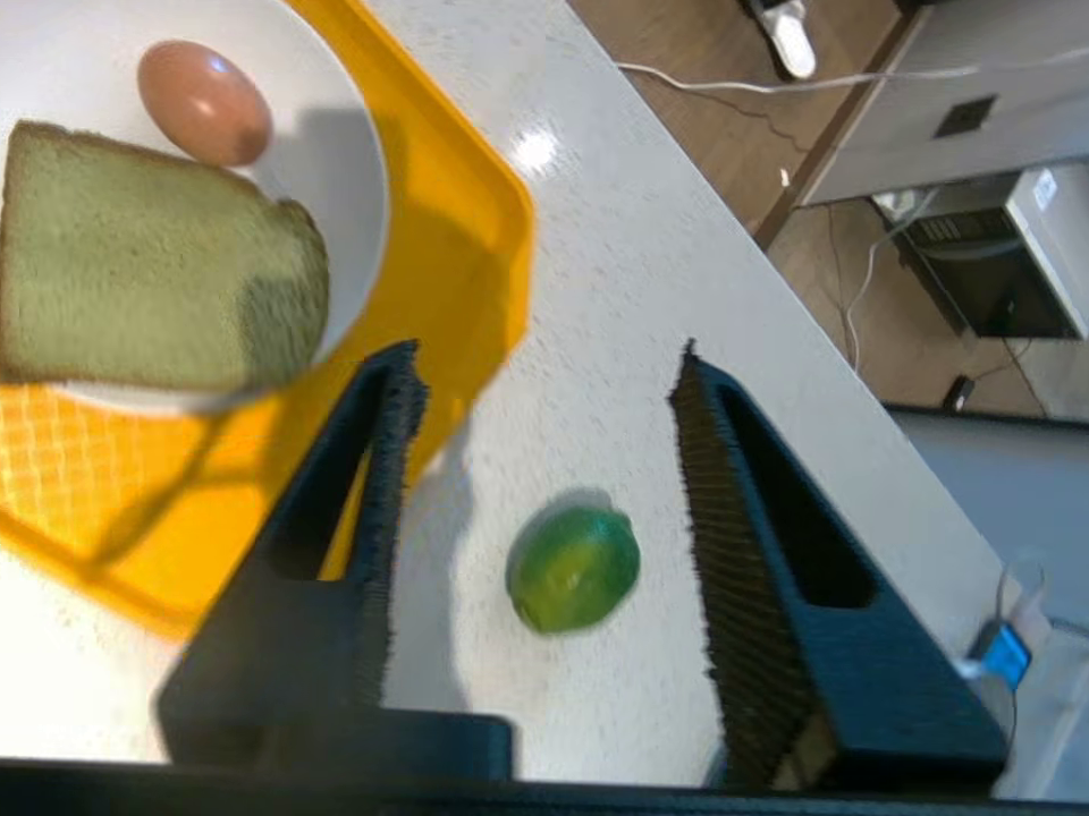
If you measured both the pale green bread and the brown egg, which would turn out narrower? brown egg
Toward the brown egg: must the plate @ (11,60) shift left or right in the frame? right
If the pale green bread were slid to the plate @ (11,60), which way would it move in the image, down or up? up
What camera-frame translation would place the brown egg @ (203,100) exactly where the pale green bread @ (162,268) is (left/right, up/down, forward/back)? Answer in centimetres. left 2.2, down 6.6 and forward 1.4
